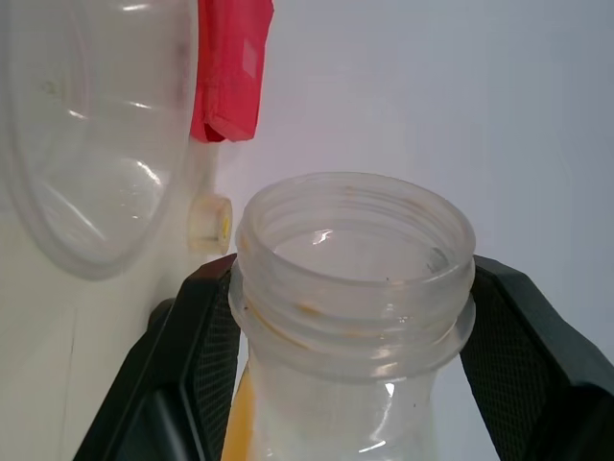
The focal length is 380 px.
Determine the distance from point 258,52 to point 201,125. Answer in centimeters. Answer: 20.2cm
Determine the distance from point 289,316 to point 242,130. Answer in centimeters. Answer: 53.9cm
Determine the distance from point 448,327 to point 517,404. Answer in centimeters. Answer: 1.7cm
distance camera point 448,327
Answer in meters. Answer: 0.075m
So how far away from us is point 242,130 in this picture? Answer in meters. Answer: 0.575m
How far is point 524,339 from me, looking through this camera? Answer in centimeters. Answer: 6.5cm
